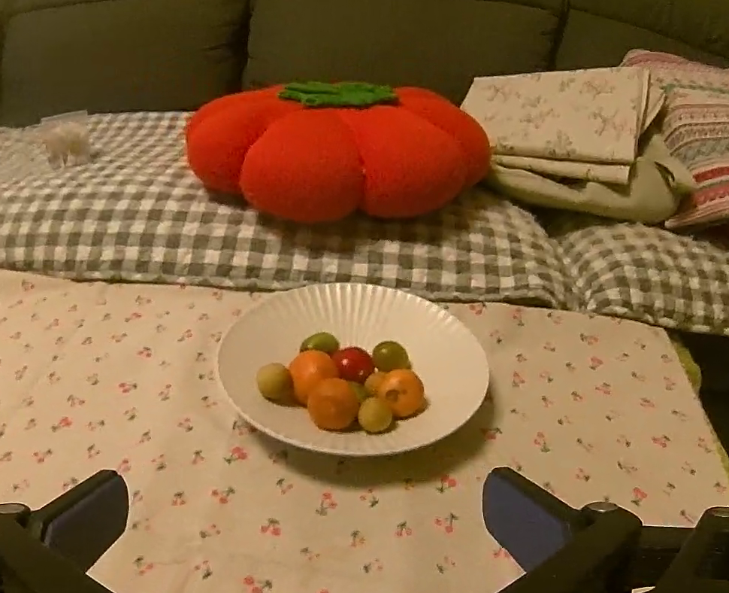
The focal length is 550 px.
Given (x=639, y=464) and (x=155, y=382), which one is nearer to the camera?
(x=639, y=464)

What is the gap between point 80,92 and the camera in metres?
1.001

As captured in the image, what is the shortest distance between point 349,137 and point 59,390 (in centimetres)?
37.3

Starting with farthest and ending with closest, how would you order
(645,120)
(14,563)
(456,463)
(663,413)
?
(645,120) → (663,413) → (456,463) → (14,563)

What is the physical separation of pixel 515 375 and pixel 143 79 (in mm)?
906

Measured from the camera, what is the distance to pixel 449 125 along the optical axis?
0.623 metres

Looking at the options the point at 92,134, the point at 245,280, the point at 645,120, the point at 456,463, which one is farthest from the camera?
the point at 92,134

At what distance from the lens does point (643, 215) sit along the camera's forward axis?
667 millimetres

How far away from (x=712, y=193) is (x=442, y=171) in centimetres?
37.3

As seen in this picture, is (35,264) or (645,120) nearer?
(35,264)

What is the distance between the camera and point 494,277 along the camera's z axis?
571mm

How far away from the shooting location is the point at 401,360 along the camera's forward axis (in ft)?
1.493

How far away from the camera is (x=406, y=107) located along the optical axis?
0.639 meters

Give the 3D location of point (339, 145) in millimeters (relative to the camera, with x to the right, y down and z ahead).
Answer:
(-24, -153, 556)

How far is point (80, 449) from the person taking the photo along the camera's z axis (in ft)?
1.236

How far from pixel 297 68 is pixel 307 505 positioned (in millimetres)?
857

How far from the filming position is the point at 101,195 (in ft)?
2.011

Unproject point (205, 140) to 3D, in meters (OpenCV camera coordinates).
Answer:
(-0.171, -0.174, 0.585)

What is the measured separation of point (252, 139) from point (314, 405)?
31.7 cm

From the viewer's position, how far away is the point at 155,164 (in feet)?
2.317

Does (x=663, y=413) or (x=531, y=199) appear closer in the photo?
(x=663, y=413)

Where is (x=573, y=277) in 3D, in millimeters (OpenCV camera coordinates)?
(253, -26, 645)

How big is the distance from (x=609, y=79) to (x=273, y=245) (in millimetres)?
554
